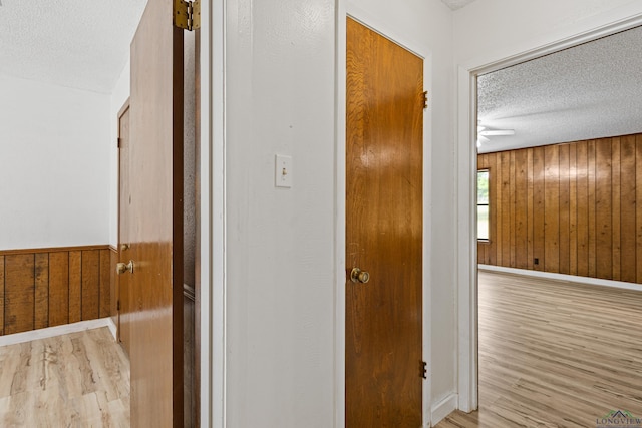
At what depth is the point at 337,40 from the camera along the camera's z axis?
4.52 feet

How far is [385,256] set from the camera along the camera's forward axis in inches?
65.6

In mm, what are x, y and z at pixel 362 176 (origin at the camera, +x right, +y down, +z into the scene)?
(190, -170, 1545)

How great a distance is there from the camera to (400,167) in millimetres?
1741

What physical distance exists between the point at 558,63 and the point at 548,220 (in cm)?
446

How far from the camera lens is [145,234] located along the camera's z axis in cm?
141

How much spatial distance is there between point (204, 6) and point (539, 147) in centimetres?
719

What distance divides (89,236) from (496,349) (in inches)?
163

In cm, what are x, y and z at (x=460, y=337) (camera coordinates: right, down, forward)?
(85, 75, 206)

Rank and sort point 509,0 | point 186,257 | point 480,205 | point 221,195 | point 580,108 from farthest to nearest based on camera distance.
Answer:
point 480,205 → point 580,108 → point 509,0 → point 186,257 → point 221,195

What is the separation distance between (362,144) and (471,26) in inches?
45.8

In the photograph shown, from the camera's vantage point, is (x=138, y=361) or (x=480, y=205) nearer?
(x=138, y=361)

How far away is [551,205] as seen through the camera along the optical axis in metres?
6.37

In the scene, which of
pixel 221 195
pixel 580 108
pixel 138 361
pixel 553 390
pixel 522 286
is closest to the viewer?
pixel 221 195

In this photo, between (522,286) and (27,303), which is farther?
(522,286)

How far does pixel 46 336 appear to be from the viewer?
3234mm

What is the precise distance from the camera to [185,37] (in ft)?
4.25

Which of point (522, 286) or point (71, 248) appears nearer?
point (71, 248)

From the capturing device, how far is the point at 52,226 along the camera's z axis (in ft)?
10.9

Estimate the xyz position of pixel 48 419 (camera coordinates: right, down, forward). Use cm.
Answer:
(-160, 121, 198)

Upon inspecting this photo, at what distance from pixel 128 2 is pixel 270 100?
1.64 meters

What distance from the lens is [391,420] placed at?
5.57ft

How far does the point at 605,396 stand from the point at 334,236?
7.74 ft
